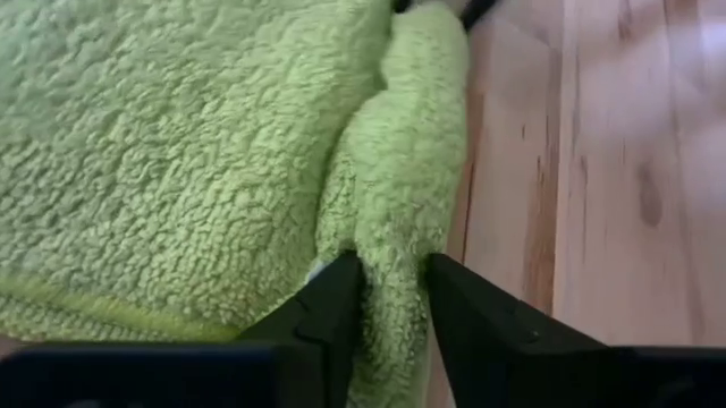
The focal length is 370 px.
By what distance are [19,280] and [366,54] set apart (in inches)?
4.55

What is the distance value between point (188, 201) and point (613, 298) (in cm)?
17.0

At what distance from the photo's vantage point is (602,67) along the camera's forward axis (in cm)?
19.8

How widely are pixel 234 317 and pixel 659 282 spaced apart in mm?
192

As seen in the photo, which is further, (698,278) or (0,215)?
(698,278)

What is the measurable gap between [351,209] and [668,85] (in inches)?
9.43

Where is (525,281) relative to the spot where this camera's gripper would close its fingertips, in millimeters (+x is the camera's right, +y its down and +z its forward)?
(50, 9, 29)

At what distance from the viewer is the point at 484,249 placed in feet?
0.44

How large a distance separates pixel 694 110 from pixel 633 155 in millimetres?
88

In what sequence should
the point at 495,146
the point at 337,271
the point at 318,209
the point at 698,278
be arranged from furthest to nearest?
1. the point at 698,278
2. the point at 495,146
3. the point at 318,209
4. the point at 337,271

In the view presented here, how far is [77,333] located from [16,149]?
4.6 centimetres

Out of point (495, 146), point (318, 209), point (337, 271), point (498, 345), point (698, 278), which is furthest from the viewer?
point (698, 278)

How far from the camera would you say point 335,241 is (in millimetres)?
104

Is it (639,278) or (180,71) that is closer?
(180,71)

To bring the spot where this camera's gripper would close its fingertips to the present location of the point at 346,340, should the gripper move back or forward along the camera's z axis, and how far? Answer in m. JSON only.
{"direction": "back", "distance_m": 0.030}

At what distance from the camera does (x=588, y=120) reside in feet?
0.59

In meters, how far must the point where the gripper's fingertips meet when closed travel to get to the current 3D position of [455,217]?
0.04

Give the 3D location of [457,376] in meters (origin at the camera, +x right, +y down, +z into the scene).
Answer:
(0.021, 0.038, 0.082)

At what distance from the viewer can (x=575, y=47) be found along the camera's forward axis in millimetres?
192

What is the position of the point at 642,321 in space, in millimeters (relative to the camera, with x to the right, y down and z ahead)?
(123, 51, 162)

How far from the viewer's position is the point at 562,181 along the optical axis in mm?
161

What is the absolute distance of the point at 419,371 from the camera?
0.305 feet

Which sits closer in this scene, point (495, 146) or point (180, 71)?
point (180, 71)

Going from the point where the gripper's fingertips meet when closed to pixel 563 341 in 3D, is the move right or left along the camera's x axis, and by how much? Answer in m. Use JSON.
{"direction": "right", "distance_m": 0.022}

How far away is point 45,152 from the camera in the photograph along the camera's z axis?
0.09 meters

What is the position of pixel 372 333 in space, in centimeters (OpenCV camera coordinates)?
(0.2, 3.2, 9.2)

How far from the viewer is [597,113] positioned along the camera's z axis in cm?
18.5
